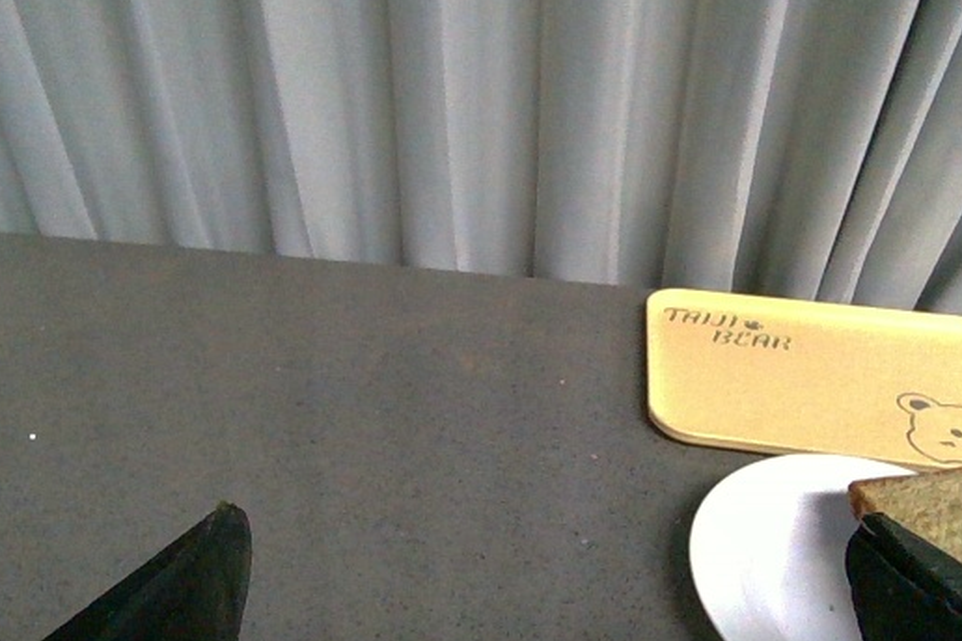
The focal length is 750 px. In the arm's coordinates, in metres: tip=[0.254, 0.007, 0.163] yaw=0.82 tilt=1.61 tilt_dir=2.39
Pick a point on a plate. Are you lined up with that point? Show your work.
Plate: pixel (776, 572)
Going straight down, the gripper lands: below the image
Error right in the image ≈ 0.163 m
Error up in the image ≈ 0.227 m
Image right, in the arm's axes = (cos(yaw), sin(yaw)) = (cos(0.82), sin(0.82)) = (0.682, 0.731)
Image up, in the arm's axes = (-sin(yaw), cos(yaw)) = (-0.731, 0.682)
Move = error right * image right + error up * image up = 0.163 * (0.682, 0.731) + 0.227 * (-0.731, 0.682) = (-0.055, 0.274) m
Goal = tip + move = (0.254, 0.007) + (-0.055, 0.274) = (0.199, 0.281) m
Length of the move = sqrt((-0.055)^2 + 0.274^2) = 0.279 m
Lined up (within 0.02 m)? 0.279 >= 0.02, so no
